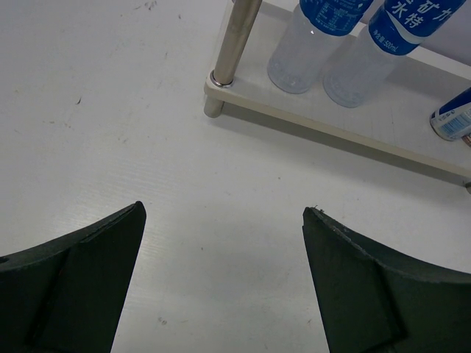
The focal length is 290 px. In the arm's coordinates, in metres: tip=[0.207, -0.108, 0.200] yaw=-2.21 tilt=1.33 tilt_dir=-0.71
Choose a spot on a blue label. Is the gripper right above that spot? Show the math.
Blue label: pixel (334, 18)
Where the gripper would land: (177, 265)
Offset right in the image ≈ 0.108 m
Offset up in the image ≈ 0.212 m
Image right, in the arm's axes = (cos(yaw), sin(yaw)) = (cos(-2.21), sin(-2.21)) = (-0.597, -0.803)
Image up, in the arm's axes = (-sin(yaw), cos(yaw)) = (0.803, -0.597)
Move = offset right × image right + offset up × image up = 0.108 × (-0.597, -0.803) + 0.212 × (0.803, -0.597) = (0.106, -0.213) m
New position = tip + move = (0.207, -0.108) + (0.106, -0.213) = (0.313, -0.321) m
Length of the move = √(0.106² + (-0.213)²) = 0.238 m
Lined up (within 0.02 m)? 0.238 ≥ 0.02, so no
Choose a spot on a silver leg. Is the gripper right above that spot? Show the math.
Silver leg: pixel (244, 12)
Where the gripper would land: (177, 265)
Offset right in the image ≈ 0.021 m
Offset up in the image ≈ 0.205 m
Image right, in the arm's axes = (cos(yaw), sin(yaw)) = (cos(-2.21), sin(-2.21)) = (-0.597, -0.803)
Image up, in the arm's axes = (-sin(yaw), cos(yaw)) = (0.803, -0.597)
Move = offset right × image right + offset up × image up = 0.021 × (-0.597, -0.803) + 0.205 × (0.803, -0.597) = (0.152, -0.139) m
New position = tip + move = (0.207, -0.108) + (0.152, -0.139) = (0.359, -0.247) m
Length of the move = √(0.152² + (-0.139)²) = 0.206 m
Lined up (within 0.02 m)? 0.206 ≥ 0.02, so no
